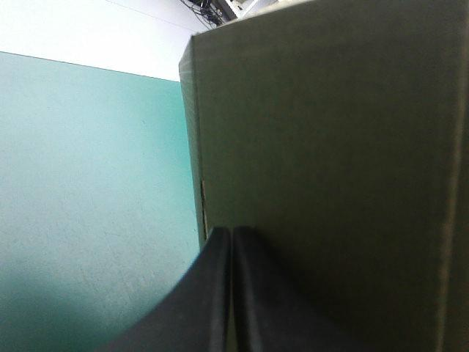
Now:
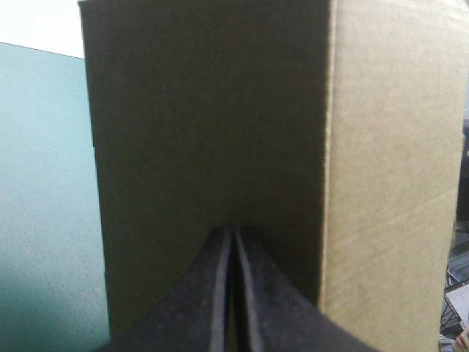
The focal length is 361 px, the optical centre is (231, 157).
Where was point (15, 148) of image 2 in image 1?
[53, 153]
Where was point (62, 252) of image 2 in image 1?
[96, 248]
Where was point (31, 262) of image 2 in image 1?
[68, 256]
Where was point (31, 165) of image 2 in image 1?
[68, 168]
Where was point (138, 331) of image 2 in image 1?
on the gripper
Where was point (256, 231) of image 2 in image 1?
on the gripper
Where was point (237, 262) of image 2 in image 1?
on the gripper
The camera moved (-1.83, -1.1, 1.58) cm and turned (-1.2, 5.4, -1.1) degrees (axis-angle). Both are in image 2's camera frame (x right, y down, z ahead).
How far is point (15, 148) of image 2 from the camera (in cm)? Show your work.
Match in image 1: (53, 153)
Lens distortion: small
With the camera's turn undone = (53, 153) rotated by (1.2, -5.4, 1.1) degrees = (9, 141)
Disparity in y = 141 - 148 = -7 px, too small to triangulate
Depth ≈ 48.0 cm
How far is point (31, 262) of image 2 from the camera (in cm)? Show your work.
Match in image 1: (68, 256)
Lens distortion: small
With the camera's turn undone = (68, 256) rotated by (1.2, -5.4, 1.1) degrees = (24, 249)
Disparity in y = 249 - 262 = -13 px
Pixels from centre = 249 - 157 = 92 px
Depth = (focal length * move down - pixels from centre * move ahead) / disparity = (361 * (-1.1) - 92 * 1.58) / (-13) = (-397.1 - 145.36) / (-13) = -542.46 / (-13) = 41.7 cm
